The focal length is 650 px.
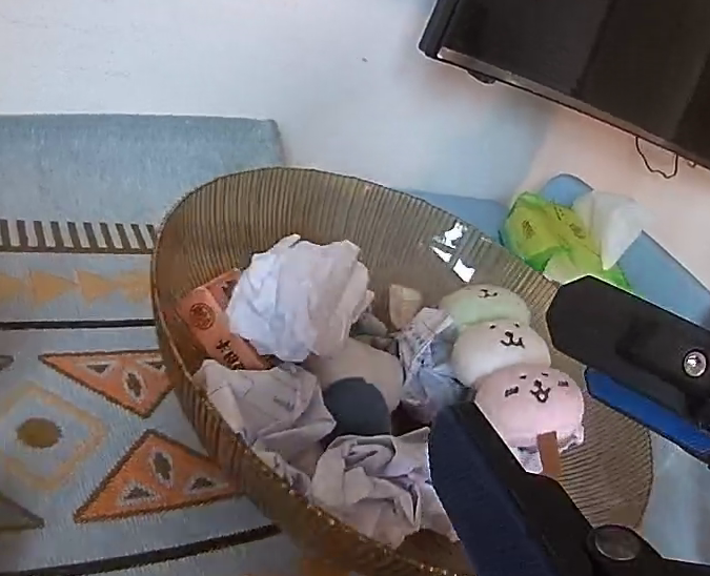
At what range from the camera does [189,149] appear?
0.446 metres

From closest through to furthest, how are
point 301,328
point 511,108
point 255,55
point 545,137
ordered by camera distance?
point 301,328
point 255,55
point 511,108
point 545,137

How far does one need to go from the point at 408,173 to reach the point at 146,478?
0.437 metres

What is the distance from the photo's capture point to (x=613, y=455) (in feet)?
1.030

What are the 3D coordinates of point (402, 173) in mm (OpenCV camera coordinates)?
(47, -108, 615)

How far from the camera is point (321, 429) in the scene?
26.4cm

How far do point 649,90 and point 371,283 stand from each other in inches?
14.90

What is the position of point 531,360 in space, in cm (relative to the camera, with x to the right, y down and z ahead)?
(8.8, 3.6, 31.1)

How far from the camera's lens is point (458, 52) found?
0.404m

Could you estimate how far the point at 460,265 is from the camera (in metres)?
0.412

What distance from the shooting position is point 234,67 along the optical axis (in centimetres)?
44.2

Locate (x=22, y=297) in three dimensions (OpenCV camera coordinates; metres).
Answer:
(-0.164, 0.007, 0.292)

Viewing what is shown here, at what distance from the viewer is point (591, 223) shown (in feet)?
1.876

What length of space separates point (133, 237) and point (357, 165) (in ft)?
0.835

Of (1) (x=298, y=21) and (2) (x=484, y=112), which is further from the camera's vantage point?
(2) (x=484, y=112)

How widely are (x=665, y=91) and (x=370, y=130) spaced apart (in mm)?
321

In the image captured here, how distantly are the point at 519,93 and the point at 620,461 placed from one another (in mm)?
435

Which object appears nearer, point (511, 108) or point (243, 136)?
point (243, 136)

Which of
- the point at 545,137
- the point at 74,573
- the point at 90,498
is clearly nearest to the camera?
the point at 74,573

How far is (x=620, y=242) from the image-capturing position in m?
0.523

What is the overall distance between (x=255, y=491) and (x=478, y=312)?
0.555ft

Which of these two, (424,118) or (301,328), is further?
(424,118)

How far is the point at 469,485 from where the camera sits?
0.334 feet
